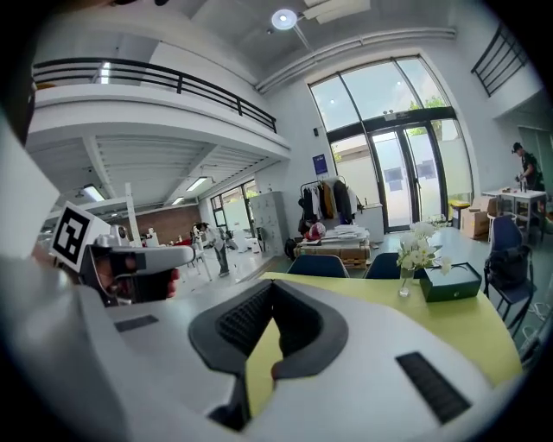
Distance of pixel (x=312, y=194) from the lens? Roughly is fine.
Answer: 2.7 metres
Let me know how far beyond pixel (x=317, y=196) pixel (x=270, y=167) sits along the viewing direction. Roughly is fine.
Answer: 1.0 metres
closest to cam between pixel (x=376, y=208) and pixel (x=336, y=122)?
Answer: pixel (x=376, y=208)
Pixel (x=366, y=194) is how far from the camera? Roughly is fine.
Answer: 2.7 metres
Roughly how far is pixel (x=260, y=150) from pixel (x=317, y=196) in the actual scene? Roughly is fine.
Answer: 1.5 metres
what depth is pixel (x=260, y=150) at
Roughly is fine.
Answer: 2.5 metres
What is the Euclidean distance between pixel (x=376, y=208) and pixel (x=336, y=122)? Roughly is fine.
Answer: 2.4 metres
